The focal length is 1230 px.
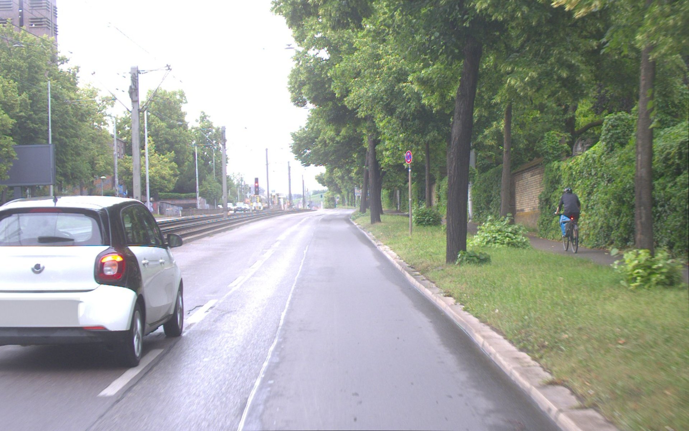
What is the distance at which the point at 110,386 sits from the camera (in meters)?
9.91

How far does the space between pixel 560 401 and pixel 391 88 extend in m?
30.8

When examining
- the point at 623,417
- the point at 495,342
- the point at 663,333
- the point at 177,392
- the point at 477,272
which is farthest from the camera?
the point at 477,272

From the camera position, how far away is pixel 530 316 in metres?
13.1

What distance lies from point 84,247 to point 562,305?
610cm

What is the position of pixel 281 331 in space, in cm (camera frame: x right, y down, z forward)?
(-70, 138, 1417)

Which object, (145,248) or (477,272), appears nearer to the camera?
(145,248)

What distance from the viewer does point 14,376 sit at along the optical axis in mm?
10374

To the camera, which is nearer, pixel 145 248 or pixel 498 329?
pixel 145 248

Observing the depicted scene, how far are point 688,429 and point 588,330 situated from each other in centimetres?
464

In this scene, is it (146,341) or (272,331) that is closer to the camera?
(146,341)

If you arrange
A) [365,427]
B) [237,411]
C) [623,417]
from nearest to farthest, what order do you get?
[623,417], [365,427], [237,411]

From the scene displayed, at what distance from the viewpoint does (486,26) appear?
20864 millimetres

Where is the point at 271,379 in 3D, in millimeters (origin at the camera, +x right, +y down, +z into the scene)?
(-600, 1405, 10363)

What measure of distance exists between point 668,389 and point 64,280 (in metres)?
4.79

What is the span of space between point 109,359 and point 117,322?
30 centimetres

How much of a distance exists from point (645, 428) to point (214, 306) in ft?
34.9

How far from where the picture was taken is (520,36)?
2325cm

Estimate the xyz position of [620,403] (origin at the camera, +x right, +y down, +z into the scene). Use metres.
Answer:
(1.83, 1.25, 8.08)

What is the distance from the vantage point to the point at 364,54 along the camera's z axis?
45.4 meters

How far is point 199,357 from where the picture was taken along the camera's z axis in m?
11.7

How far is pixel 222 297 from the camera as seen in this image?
1866 centimetres

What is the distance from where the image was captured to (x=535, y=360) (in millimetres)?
10769
